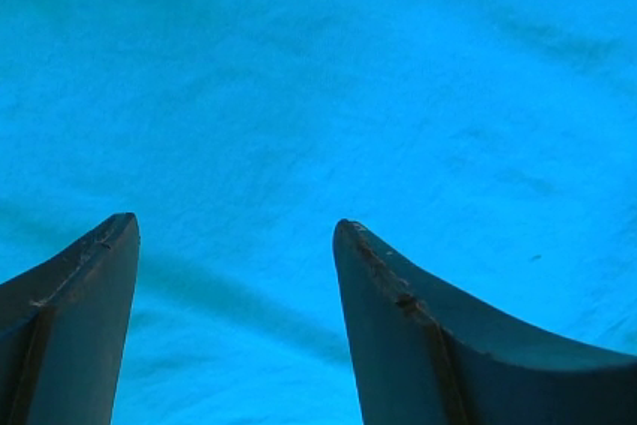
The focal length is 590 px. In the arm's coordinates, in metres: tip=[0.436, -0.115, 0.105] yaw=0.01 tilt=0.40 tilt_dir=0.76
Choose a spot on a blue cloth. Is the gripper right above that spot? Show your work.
Blue cloth: pixel (160, 5)
Spot straight below the gripper: (169, 75)
Gap right in the image ≈ -0.002 m
Gap up in the image ≈ 0.028 m
Image right, in the arm's axes = (cos(yaw), sin(yaw)) = (cos(0.01), sin(0.01)) = (1.000, 0.010)
Image up, in the arm's axes = (-sin(yaw), cos(yaw)) = (-0.010, 1.000)
Move = gap right × image right + gap up × image up = -0.002 × (1.000, 0.010) + 0.028 × (-0.010, 1.000) = (-0.002, 0.028) m
Goal = tip + move = (0.436, -0.115) + (-0.002, 0.028) = (0.434, -0.087) m
Distance to move = √((-0.002)² + 0.028²) = 0.028 m
Lined up (within 0.02 m)? 0.028 ≥ 0.02, so no
